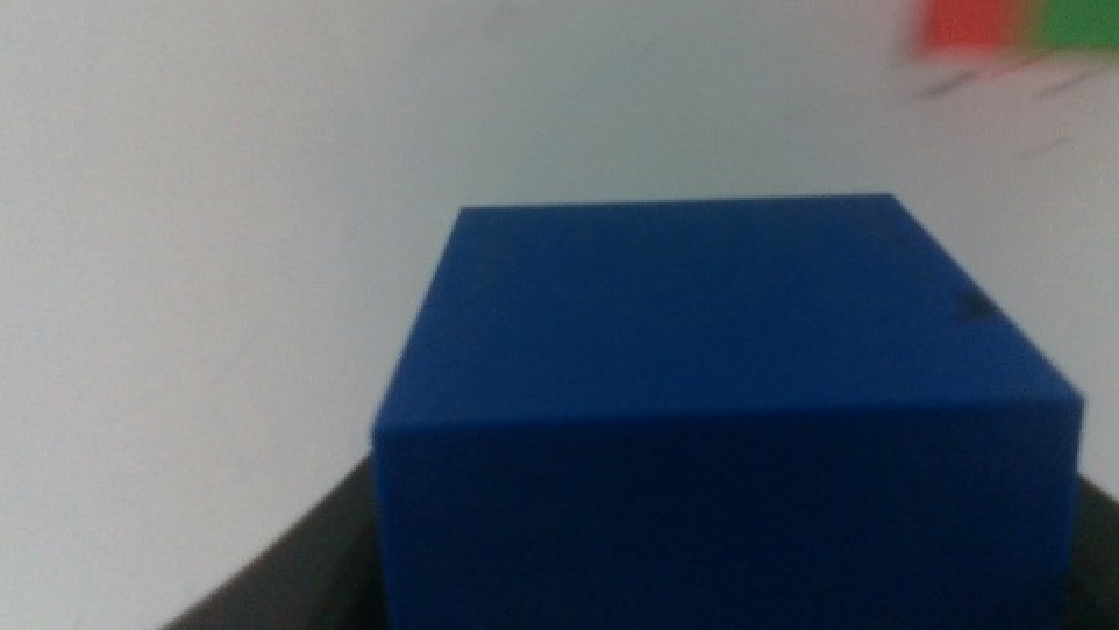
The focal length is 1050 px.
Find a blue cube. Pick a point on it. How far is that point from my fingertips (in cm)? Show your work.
Where the fingertips would meet: at (709, 469), depth ≈ 11.9 cm
Blue cube: at (729, 421), depth ≈ 9.9 cm
Forward = object depth - fingertip depth = 9.9 - 11.9 = -2.0 cm
Right of the fingertips ≈ 0.1 cm
Down from the fingertips ≈ -0.9 cm
Total distance = √(forward² + right² + down²) = √((-2.0)² + 0.1² + (-0.9)²) = 2.2 cm
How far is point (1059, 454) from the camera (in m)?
0.095
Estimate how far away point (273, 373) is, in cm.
25.1
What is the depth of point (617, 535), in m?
0.098
